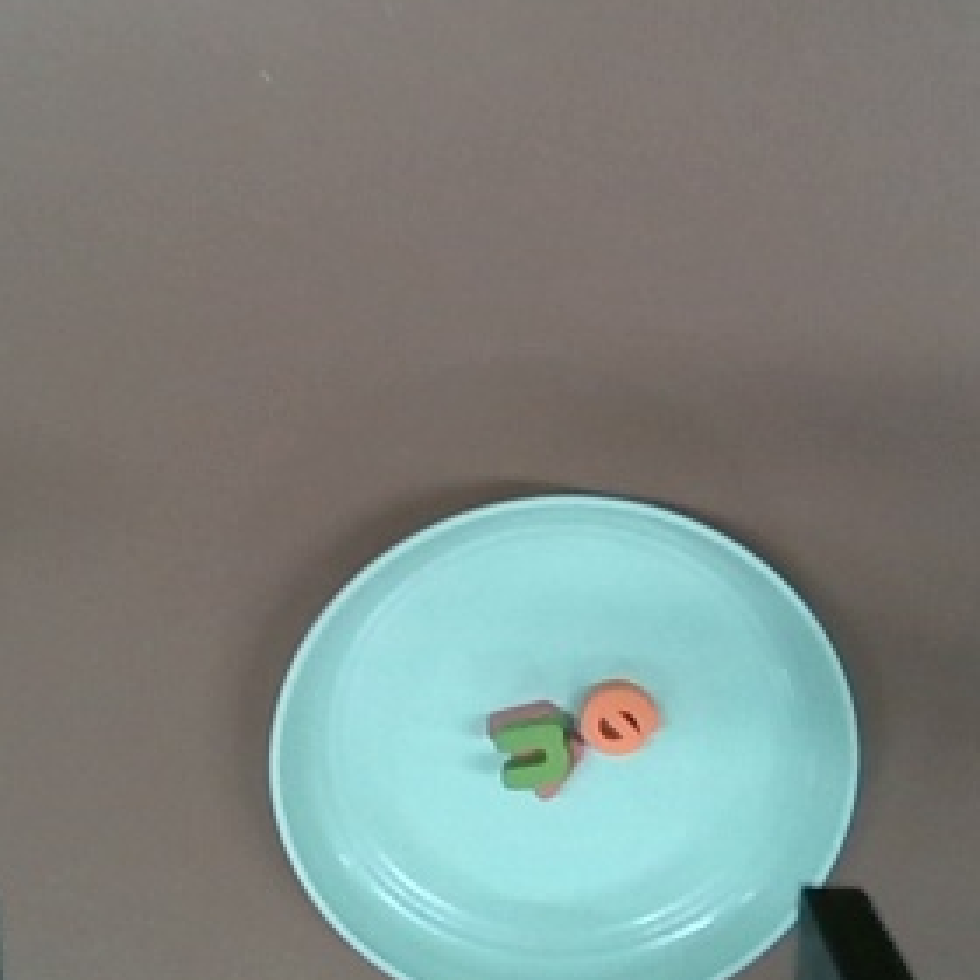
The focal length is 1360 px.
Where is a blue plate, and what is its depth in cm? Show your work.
Location: (603, 904)
Endpoints: (271, 761), (855, 761)
Apparent size = 855 − 271 = 584 px
Actual size ≈ 19.9 cm
Depth = focal length × actual size ÷ apparent size = 1360 × 19.9 ÷ 584 = 46.3 cm
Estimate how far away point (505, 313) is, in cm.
44.4
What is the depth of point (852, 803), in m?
0.459
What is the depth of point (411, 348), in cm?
44.7
